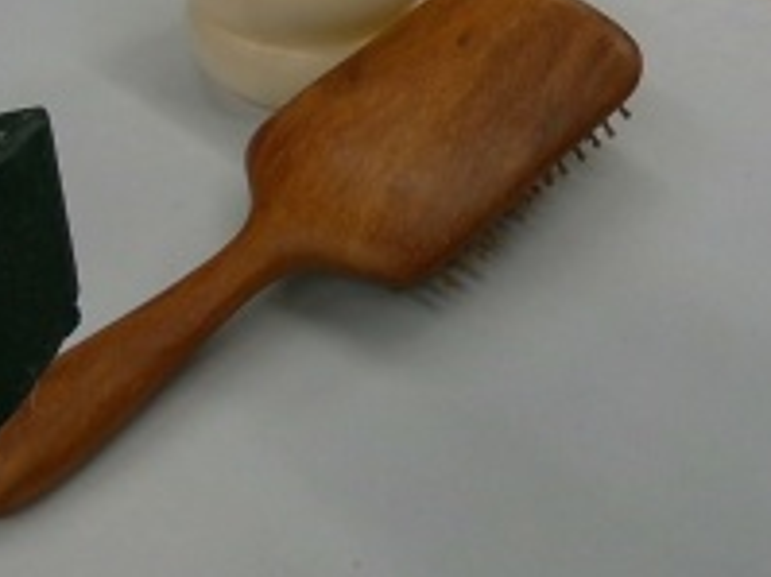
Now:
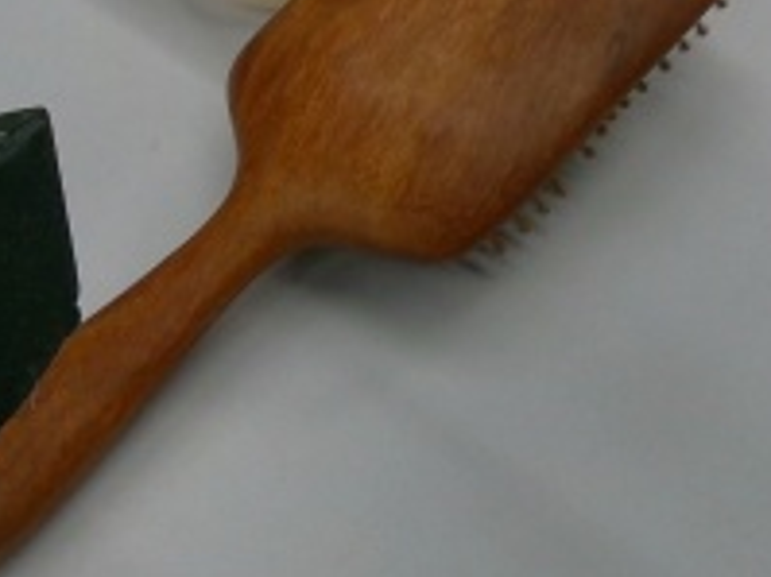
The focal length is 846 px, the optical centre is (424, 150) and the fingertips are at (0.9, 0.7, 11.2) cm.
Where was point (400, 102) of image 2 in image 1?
[377, 164]
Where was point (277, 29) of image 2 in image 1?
[287, 112]
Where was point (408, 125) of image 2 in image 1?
[382, 181]
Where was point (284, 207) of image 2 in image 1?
[285, 237]
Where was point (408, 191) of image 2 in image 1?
[380, 228]
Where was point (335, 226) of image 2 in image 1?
[323, 252]
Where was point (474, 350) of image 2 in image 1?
[425, 363]
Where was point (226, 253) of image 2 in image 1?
[238, 268]
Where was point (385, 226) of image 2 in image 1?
[361, 253]
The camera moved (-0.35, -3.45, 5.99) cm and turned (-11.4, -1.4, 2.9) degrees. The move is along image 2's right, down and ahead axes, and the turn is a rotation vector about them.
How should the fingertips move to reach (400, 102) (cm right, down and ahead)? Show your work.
In image 1: (377, 164)
Lens distortion: small
With the camera's turn undone = (377, 164) rotated by (11.4, 1.4, -2.9) degrees = (394, -4)
Disparity in y = -4 - 102 = -106 px
Pixels from centre = -4 - 150 = -154 px
Depth = (focal length * move down - pixels from centre * move ahead) / disparity = (846 * (-3.45) - (-154) * 5.99) / (-106) = (-2918.7 - (-922.46)) / (-106) = -1996.24 / (-106) = 18.8 cm
Right of the camera = (x - centre x) * depth / focal length = (400 - 424) * 18.8 / 846 = -0.5 cm
Down from the camera = (y - centre y) * depth / focal length = (102 - 150) * 18.8 / 846 = -1.1 cm
Offset = (right, down, depth) - fingertips = (-0.5, -1.1, 18.8) - (0.9, 0.7, 11.2) = (-1.4, -1.8, 7.6) cm
Between the fingers? no
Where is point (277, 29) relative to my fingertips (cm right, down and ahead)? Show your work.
In image 1: (287, 112)
Lens distortion: small
With the camera's turn undone = (287, 112) rotated by (11.4, 1.4, -2.9) degrees = (298, -53)
Disparity in y = -53 - 29 = -82 px
Pixels from centre = -53 - 150 = -203 px
Depth = (focal length * move down - pixels from centre * move ahead) / disparity = (846 * (-3.45) - (-203) * 5.99) / (-82) = (-2918.7 - (-1215.97)) / (-82) = -1702.73 / (-82) = 20.8 cm
Right of the camera = (x - centre x) * depth / focal length = (277 - 424) * 20.8 / 846 = -3.6 cm
Down from the camera = (y - centre y) * depth / focal length = (29 - 150) * 20.8 / 846 = -3.0 cm
Offset = (right, down, depth) - fingertips = (-3.6, -3.0, 20.8) - (0.9, 0.7, 11.2) = (-4.5, -3.7, 9.6) cm
Between the fingers? no
